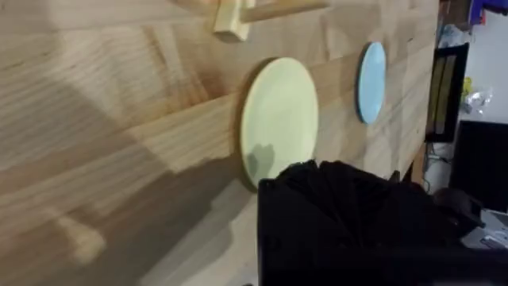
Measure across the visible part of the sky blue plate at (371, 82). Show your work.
True size ≈ 11.4 cm
Opposite edges: (370, 42), (370, 123)
Size in the image = 123 - 42 = 81 px
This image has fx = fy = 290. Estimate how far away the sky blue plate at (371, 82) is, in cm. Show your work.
Depth = focal length * true size / size in the image = 290 * 11.4 / 81 = 40.8 cm
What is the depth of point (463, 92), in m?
1.892
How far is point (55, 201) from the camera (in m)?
0.119
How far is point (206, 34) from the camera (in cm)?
17.2
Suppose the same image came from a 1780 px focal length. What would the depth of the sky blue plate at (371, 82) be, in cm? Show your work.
Depth = focal length * true size / size in the image = 1780 * 11.4 / 81 = 250.5 cm
